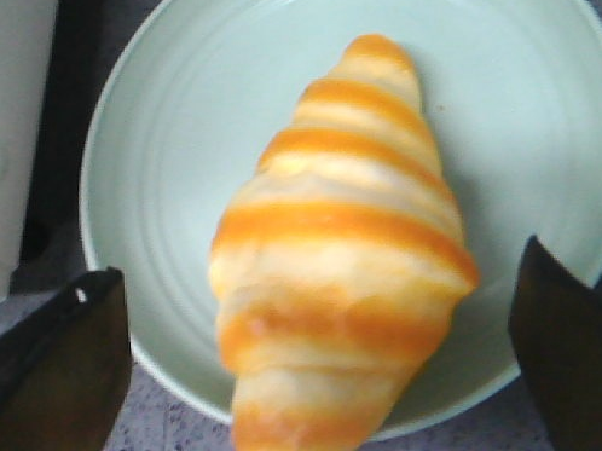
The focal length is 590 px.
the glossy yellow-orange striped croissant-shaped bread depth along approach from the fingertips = 1.7 inches.
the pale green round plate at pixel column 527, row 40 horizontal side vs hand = Right.
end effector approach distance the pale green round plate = 5.0 inches.
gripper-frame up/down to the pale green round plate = Up: 1.2 inches.
